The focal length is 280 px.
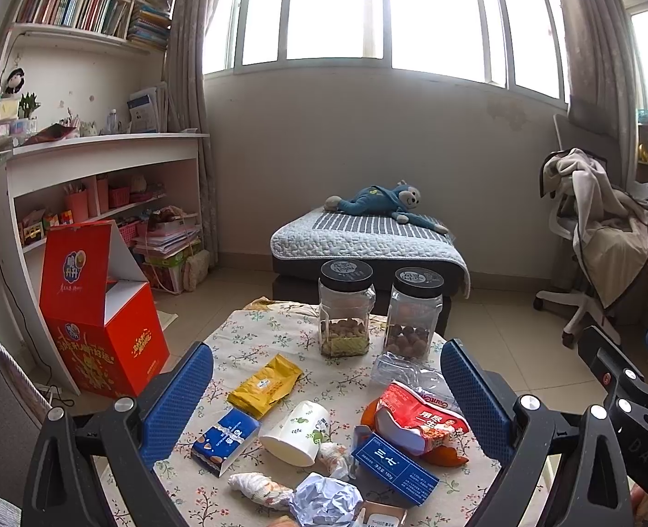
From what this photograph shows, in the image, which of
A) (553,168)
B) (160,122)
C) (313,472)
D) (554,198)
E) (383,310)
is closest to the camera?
(313,472)

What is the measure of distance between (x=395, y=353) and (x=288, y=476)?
0.993ft

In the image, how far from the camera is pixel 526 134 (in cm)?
103.0

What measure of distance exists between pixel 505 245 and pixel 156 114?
1875 millimetres

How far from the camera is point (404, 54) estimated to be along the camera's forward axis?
41.16 inches

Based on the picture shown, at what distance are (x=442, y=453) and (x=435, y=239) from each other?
620 millimetres

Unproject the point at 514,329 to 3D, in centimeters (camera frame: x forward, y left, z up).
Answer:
(99.3, -81.1, -27.8)

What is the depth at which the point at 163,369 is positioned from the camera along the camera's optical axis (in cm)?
77.2

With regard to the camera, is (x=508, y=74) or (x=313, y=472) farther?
(x=508, y=74)

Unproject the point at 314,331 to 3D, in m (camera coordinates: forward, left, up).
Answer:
(0.582, 0.021, -0.141)

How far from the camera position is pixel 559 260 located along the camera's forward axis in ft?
3.838

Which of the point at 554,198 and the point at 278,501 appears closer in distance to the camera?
the point at 278,501

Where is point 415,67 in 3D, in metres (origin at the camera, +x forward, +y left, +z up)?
(1.066, -0.433, 0.932)

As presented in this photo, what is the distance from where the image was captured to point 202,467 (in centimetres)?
27.9

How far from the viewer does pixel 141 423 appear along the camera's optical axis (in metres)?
0.061

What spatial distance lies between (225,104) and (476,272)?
1.551 meters

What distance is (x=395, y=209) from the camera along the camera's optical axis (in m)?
1.031

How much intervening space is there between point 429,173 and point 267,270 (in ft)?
3.138

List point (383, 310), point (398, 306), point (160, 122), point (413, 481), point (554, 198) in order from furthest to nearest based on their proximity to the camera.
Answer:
point (160, 122) → point (554, 198) → point (383, 310) → point (398, 306) → point (413, 481)

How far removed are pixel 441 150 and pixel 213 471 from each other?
1.369 meters

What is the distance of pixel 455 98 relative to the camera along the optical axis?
105.2 cm

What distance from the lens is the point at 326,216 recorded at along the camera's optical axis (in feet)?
3.307

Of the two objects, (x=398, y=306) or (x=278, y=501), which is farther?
(x=398, y=306)
